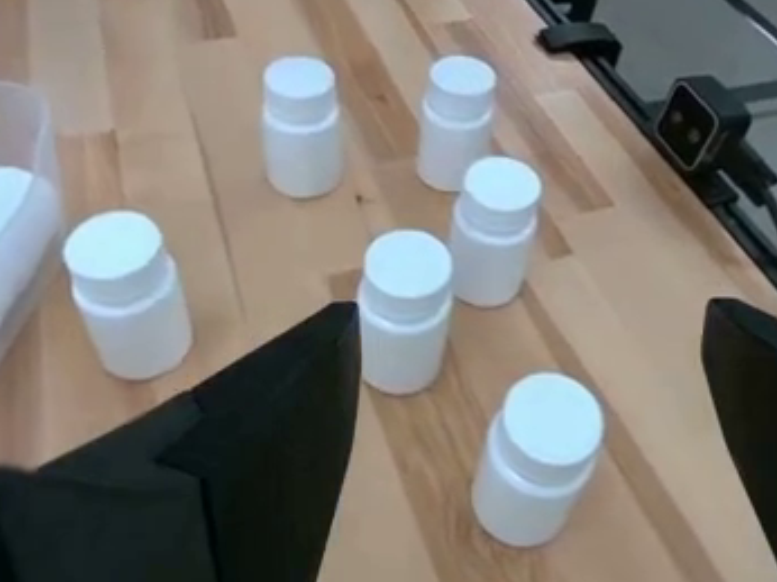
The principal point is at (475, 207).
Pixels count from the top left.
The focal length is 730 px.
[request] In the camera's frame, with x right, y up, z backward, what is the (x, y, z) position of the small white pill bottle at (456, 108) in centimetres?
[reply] [-0.9, 5.2, -38.7]
